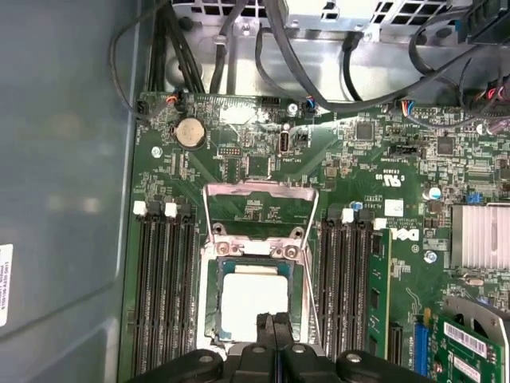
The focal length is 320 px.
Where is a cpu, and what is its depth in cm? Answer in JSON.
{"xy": [253, 306], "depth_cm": 20.7}
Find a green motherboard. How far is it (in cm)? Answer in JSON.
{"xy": [263, 159], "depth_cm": 22.3}
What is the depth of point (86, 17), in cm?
16.0
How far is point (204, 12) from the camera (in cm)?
23.2
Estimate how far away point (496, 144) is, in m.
0.22
